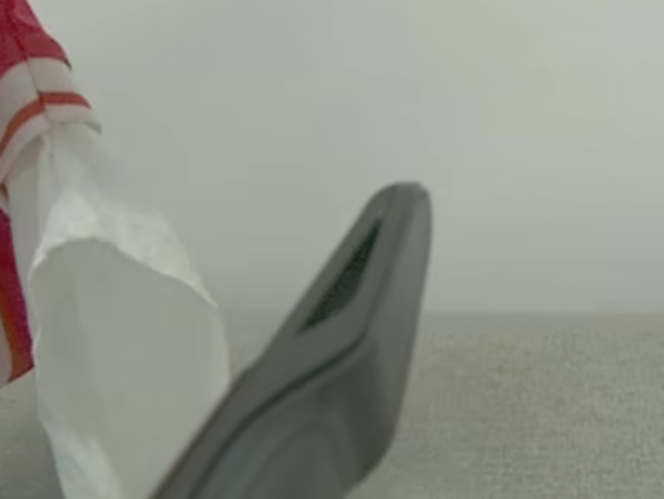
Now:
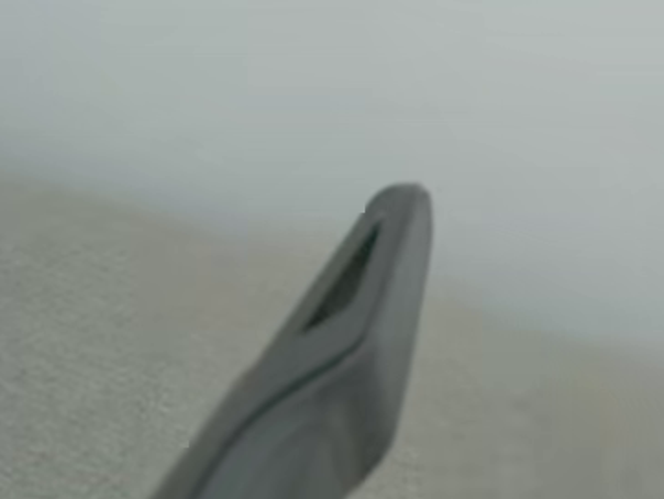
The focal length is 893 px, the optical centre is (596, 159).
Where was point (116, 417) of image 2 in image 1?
[25, 486]
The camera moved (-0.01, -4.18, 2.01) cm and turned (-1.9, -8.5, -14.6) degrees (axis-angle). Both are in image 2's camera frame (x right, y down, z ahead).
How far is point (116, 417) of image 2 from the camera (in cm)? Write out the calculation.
Match in image 1: (25, 486)
Lens distortion: too large to triangulate
Depth by eye ≈ 35.5 cm
